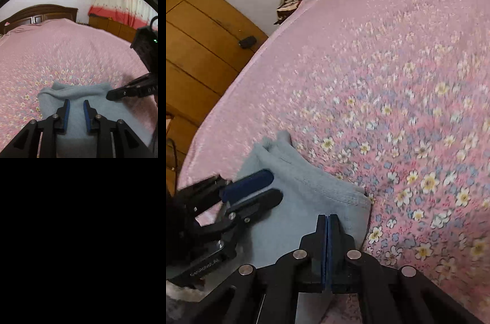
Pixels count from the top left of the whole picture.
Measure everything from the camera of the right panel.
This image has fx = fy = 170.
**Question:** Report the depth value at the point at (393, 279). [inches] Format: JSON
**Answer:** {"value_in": 2.3}

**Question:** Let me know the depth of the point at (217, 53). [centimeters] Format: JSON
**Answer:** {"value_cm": 162.5}

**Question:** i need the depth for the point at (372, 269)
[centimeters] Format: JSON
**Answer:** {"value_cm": 6.2}

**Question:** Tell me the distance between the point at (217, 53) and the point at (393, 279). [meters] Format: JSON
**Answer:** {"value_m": 2.653}

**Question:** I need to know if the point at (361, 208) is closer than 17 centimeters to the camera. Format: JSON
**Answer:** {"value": true}

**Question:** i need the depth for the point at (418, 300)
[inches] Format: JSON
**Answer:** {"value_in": 1.7}

